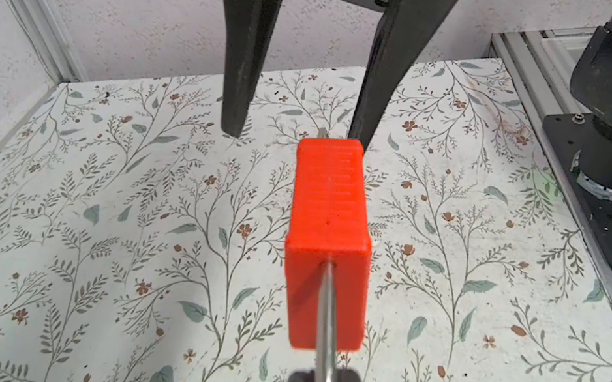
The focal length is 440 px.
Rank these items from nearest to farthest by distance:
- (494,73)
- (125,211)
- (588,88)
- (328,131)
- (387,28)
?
(387,28), (588,88), (125,211), (328,131), (494,73)

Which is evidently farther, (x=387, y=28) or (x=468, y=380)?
(x=468, y=380)

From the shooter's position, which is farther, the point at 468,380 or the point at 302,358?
the point at 302,358

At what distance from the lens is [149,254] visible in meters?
0.458

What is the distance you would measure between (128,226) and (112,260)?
4.2 cm

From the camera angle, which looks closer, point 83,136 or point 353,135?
point 353,135

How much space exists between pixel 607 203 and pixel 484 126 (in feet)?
0.522

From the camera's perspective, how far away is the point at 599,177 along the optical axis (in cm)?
40.4

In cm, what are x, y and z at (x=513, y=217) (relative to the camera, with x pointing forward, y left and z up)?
(42.4, -20.2, -2.3)

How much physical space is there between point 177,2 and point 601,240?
648 millimetres

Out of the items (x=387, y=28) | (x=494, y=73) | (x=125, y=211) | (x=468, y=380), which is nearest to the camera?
(x=387, y=28)

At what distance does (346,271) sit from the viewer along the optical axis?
10.5 cm

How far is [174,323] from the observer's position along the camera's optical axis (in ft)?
1.317

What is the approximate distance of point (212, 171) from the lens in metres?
0.532

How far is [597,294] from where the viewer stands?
36.1cm

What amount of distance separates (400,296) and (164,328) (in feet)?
0.673

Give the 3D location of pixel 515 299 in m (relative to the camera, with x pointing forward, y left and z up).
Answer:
(0.368, -0.174, -0.083)

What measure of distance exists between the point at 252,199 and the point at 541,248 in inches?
11.47

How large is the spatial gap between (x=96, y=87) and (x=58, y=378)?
1.515 feet

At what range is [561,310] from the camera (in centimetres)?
35.7

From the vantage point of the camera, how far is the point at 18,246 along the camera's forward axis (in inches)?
19.36

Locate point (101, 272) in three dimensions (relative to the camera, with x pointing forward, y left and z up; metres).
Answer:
(0.451, 0.201, -0.073)

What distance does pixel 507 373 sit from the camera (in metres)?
0.331
